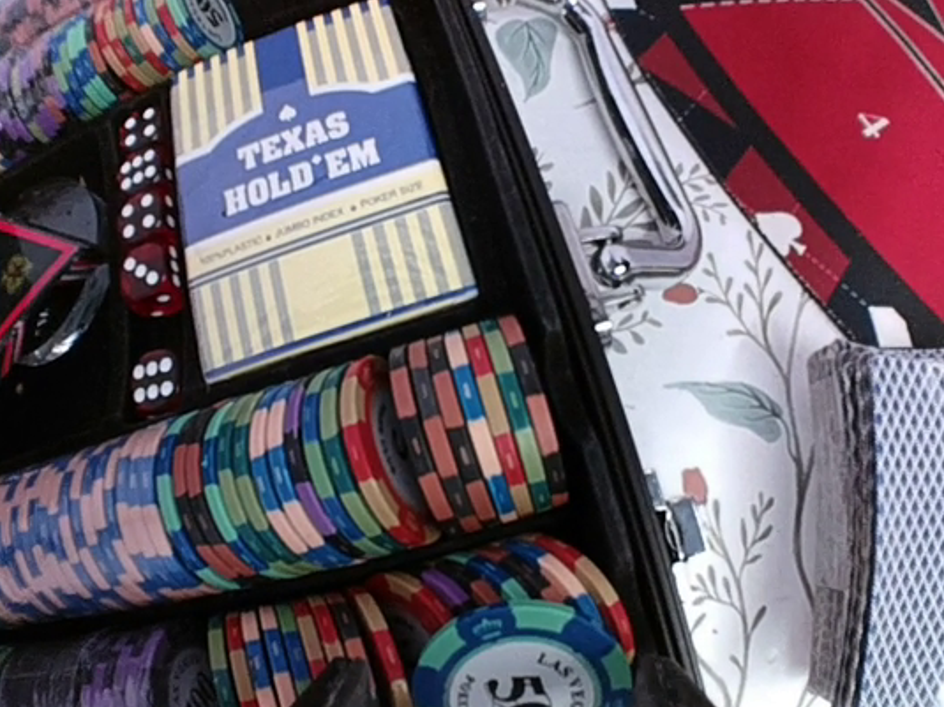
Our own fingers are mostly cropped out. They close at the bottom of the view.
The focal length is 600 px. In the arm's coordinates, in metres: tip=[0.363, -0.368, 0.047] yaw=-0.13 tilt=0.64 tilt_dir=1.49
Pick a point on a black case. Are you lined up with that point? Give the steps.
Black case: at (69, 404)
Where the gripper would land if lowered straight down: (504, 684)
Offset right in the image ≈ -0.125 m
Offset up in the image ≈ 0.054 m
Image right, in the arm's axes = (cos(yaw), sin(yaw)) = (cos(-0.13), sin(-0.13)) = (0.992, -0.130)
Image up, in the arm's axes = (-sin(yaw), cos(yaw)) = (0.130, 0.992)
Move = offset right × image right + offset up × image up = -0.125 × (0.992, -0.130) + 0.054 × (0.130, 0.992) = (-0.117, 0.070) m
New position = tip + move = (0.363, -0.368) + (-0.117, 0.070) = (0.246, -0.298) m
Distance to move = √((-0.117)² + 0.070²) = 0.136 m
Lined up (within 0.02 m)? 0.136 ≥ 0.02, so no
